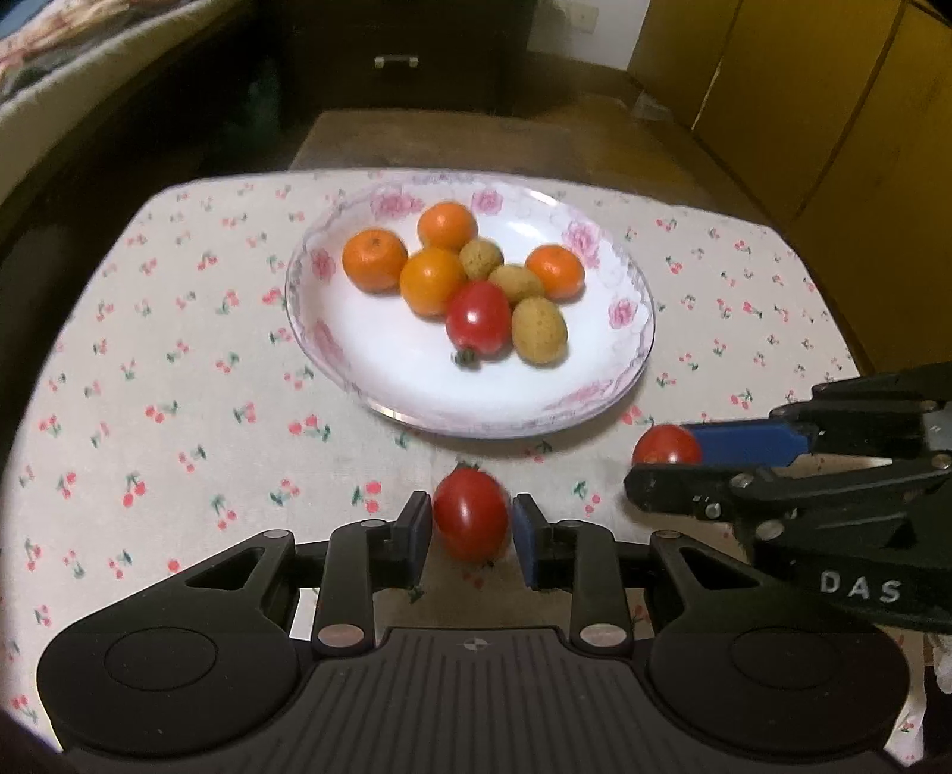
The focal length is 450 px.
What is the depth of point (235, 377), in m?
0.20
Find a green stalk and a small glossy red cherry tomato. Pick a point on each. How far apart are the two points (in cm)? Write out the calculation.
Green stalk: pixel (466, 357), depth ~ 20.7 cm
Small glossy red cherry tomato: pixel (470, 520), depth ~ 14.7 cm
Gap across the image ~ 6.1 cm
Depth gap = 20.7 - 14.7 = 6.0 cm
Distance = sqrt(gap across the image**2 + depth gap**2) = sqrt(6.1**2 + 6.0**2) = 8.6 cm
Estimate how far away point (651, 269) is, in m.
0.29
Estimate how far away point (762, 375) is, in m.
0.25
